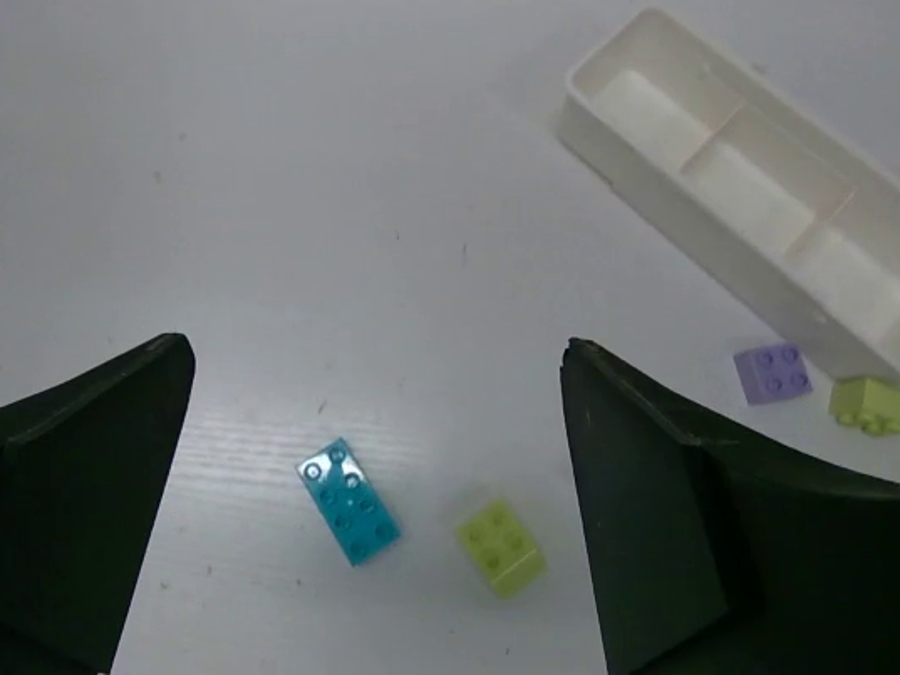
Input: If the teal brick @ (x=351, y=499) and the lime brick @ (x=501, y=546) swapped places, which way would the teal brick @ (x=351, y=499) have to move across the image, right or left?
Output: Right.
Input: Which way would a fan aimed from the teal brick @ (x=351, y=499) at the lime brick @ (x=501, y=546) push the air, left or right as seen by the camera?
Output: Right.
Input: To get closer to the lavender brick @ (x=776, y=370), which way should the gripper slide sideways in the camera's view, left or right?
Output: Right.
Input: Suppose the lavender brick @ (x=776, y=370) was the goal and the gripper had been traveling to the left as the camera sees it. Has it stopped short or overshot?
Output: Overshot.
